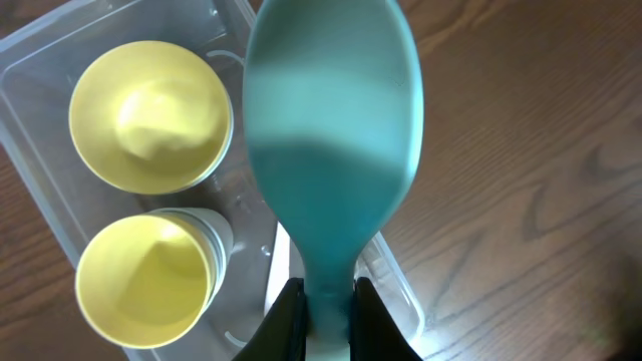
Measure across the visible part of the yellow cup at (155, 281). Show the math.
Actual size ≈ 7.6 cm
Opposite edges: (75, 281), (215, 281)
Size in pixels = 215 - 75 = 140 px
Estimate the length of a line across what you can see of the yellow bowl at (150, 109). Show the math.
Actual size ≈ 11.7 cm
Opposite edges: (150, 41), (150, 194)
Size in pixels = 194 - 41 = 153 px
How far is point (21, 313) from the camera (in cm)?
30.0
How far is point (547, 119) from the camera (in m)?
0.344
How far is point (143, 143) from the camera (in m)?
0.285
